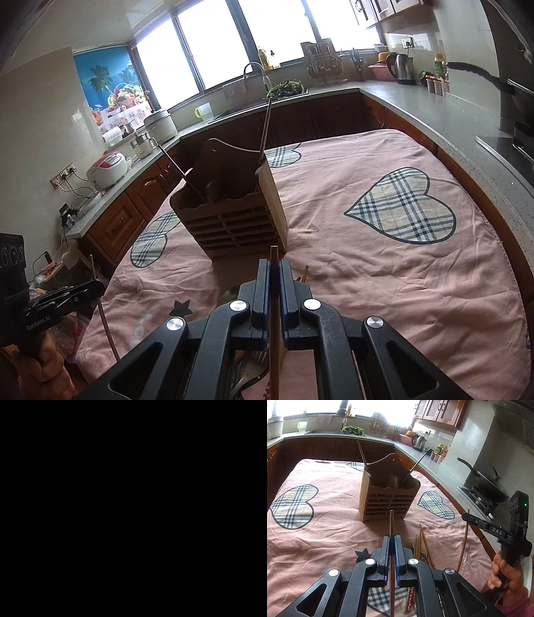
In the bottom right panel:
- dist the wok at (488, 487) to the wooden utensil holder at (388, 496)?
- The distance is about 72.0 cm.
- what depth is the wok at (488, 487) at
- I'd estimate 63.0 cm.
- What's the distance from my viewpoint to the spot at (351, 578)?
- 5.3 cm or so.
